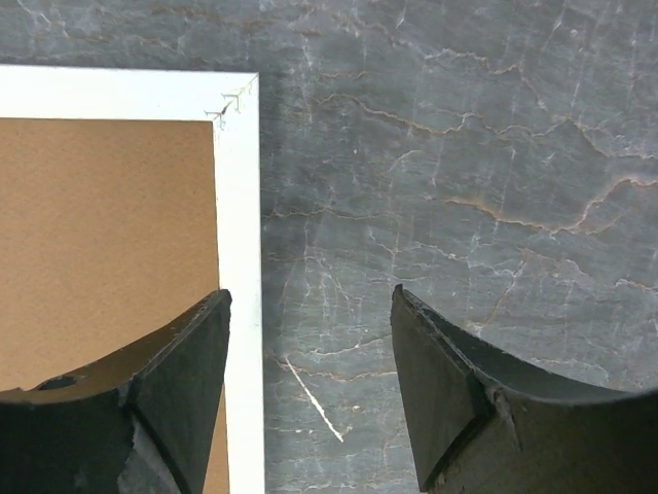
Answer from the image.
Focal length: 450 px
1. How far off is the surface at (290, 191) from whoever took this picture, in centimetres?
20.8
2. Would the surface at (75, 379) be more than 12 cm from the camera in this shot? Return a boolean.
False
3. How far is the surface at (233, 174) from me, looking through this camera, in centimetres?
17.5
4. Which sits further from the lens, the surface at (238, 24) or the surface at (362, 419)?
surface at (362, 419)
5. The surface at (331, 366) is further than the surface at (22, 115) by how much, in centimetres?
8.5
